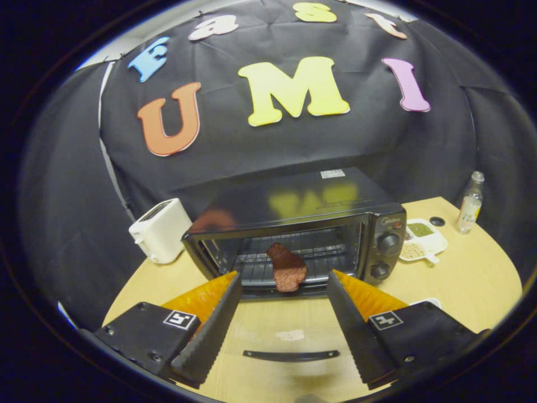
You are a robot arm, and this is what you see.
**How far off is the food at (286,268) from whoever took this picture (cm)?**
29.1

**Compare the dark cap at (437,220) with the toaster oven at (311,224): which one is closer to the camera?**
toaster oven

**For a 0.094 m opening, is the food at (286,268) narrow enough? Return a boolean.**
True

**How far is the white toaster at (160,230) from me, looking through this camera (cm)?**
41.8

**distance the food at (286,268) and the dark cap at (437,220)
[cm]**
45.8

